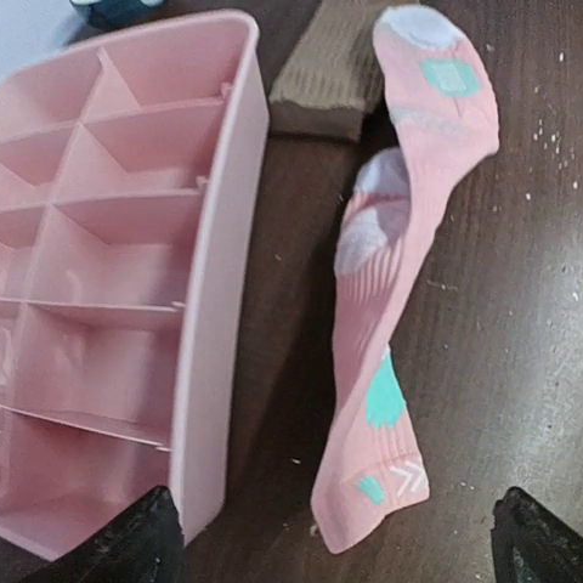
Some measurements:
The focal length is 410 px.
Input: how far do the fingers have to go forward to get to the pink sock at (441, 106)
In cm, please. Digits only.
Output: 21.2
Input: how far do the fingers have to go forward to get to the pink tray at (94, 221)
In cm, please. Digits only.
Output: 15.6
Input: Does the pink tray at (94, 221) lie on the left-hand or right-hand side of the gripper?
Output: left
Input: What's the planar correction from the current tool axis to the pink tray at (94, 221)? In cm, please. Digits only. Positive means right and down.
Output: (-14.9, -4.2)
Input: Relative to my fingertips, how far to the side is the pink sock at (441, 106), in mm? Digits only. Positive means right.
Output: 69
